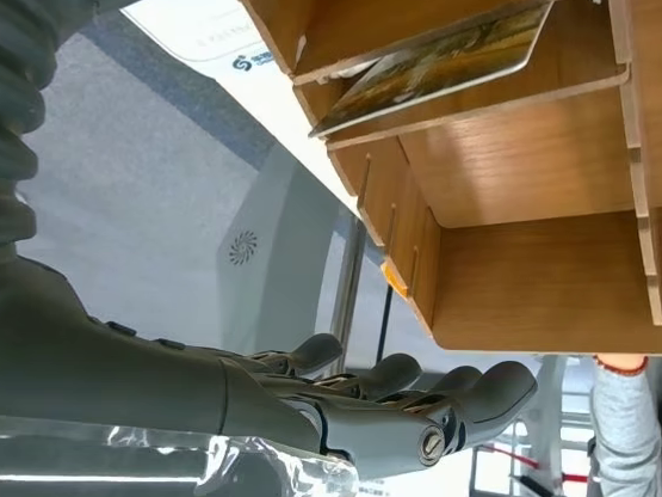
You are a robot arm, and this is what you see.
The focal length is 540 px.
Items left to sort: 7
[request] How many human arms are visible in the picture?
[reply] One human arm is visible.
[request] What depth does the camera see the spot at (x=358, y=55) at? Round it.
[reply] I'd estimate 16 centimetres.
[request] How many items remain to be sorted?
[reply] There are 7 items left to sort.
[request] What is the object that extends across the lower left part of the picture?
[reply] A dark grey robotic hand.
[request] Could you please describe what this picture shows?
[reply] A dark grey robotic hand is extended beside a wooden organiser with open compartments, with a grey floor and a person's sleeved arm also in view.
